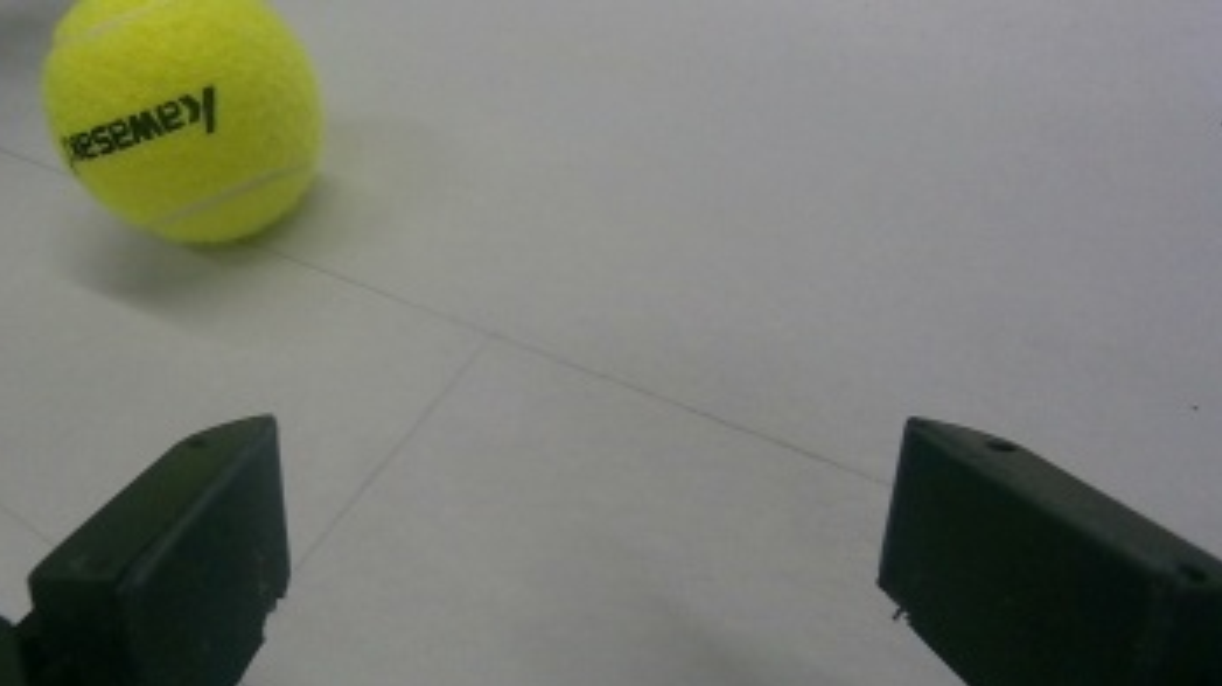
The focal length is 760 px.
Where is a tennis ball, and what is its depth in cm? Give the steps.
Position in the image: (176, 78)
Edge pixels: (50, 120), (320, 120)
Size in pixels = 320 − 50 = 270 px
True size ≈ 6.2 cm
Distance = focal length × true size ÷ size in pixels = 760 × 6.2 ÷ 270 = 17.5 cm
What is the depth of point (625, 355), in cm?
17.5
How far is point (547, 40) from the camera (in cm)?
27.4
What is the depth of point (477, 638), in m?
0.14
